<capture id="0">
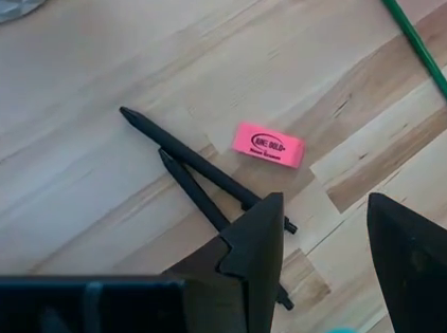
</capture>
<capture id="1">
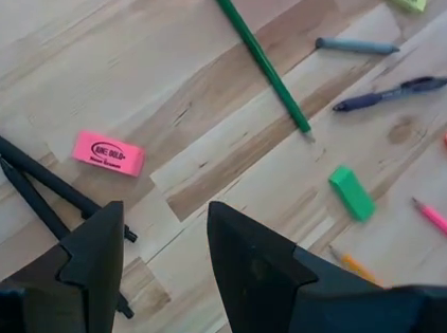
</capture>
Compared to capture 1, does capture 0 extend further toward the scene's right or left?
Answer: Left
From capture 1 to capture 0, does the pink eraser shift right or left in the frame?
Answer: Right
